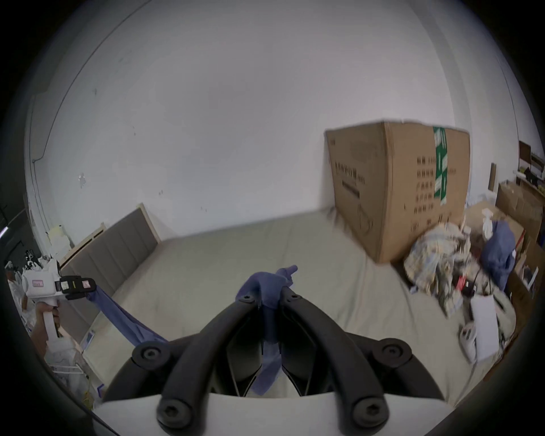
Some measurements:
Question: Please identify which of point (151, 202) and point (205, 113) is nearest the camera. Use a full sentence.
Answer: Measured from the camera, the closer of point (151, 202) and point (205, 113) is point (205, 113).

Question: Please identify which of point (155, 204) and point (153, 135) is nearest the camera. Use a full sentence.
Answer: Measured from the camera, the closer of point (155, 204) and point (153, 135) is point (153, 135).

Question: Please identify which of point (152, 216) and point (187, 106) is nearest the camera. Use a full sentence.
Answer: Measured from the camera, the closer of point (152, 216) and point (187, 106) is point (187, 106).

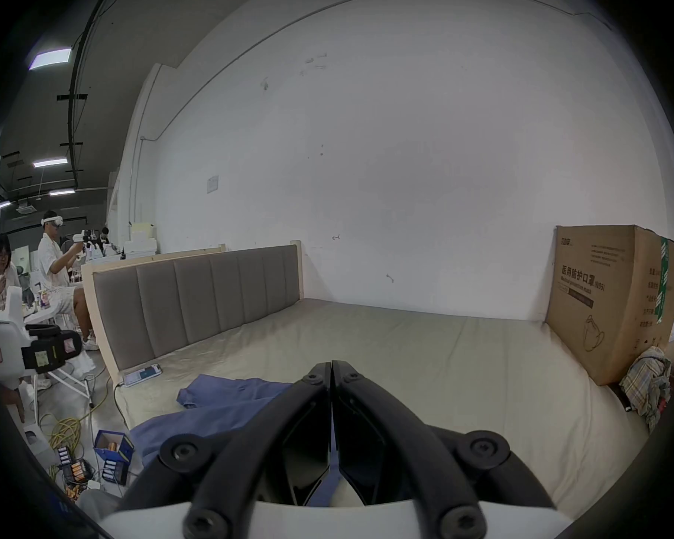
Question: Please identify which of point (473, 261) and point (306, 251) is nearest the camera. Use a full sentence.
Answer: Measured from the camera, the closer of point (473, 261) and point (306, 251) is point (473, 261).

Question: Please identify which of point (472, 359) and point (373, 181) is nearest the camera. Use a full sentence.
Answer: Measured from the camera, the closer of point (472, 359) and point (373, 181) is point (472, 359).

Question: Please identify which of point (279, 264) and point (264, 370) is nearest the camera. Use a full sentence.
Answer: Measured from the camera, the closer of point (279, 264) and point (264, 370) is point (264, 370).

